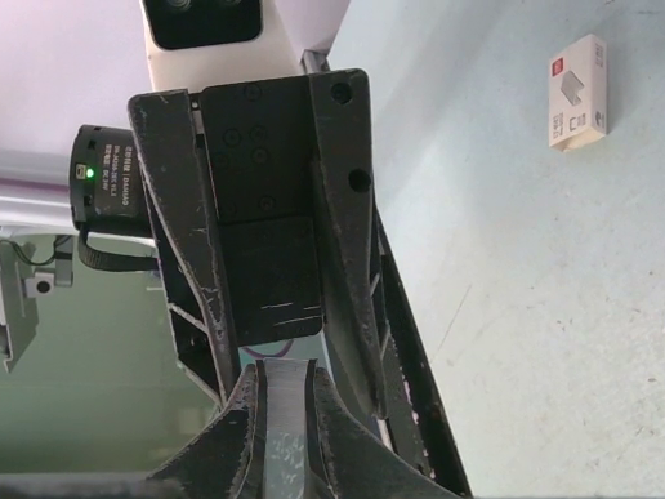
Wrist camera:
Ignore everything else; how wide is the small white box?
30 millimeters
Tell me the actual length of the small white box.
58 millimeters
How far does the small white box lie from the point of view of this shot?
307 millimeters
